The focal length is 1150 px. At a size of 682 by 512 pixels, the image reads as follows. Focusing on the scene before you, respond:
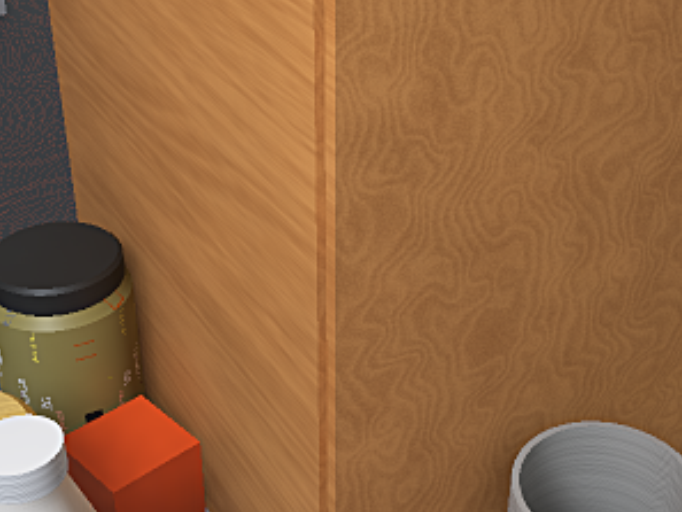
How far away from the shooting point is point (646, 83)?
413 mm

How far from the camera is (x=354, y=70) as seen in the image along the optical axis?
0.34 m

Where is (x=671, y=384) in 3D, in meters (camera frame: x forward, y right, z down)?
(0.520, 0.152, 0.059)

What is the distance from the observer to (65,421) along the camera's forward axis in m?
0.57

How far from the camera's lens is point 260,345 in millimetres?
450

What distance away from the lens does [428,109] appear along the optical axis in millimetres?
365

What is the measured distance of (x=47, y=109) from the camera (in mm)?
2757

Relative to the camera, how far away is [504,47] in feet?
1.21

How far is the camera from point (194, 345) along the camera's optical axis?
1.721 ft

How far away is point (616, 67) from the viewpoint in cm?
40.1
